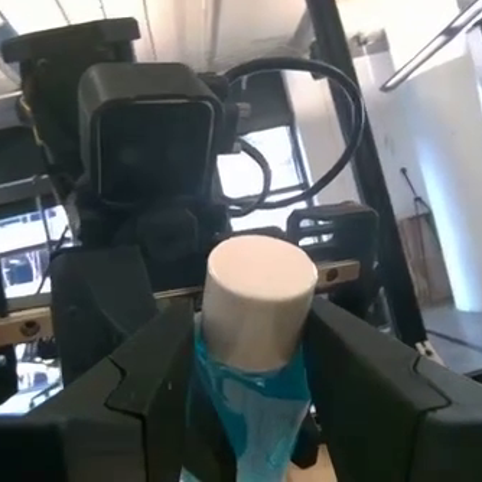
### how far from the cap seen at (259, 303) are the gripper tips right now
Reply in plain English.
The cap seen at (259, 303) is located 2.3 centimeters from the end effector's fingertips.

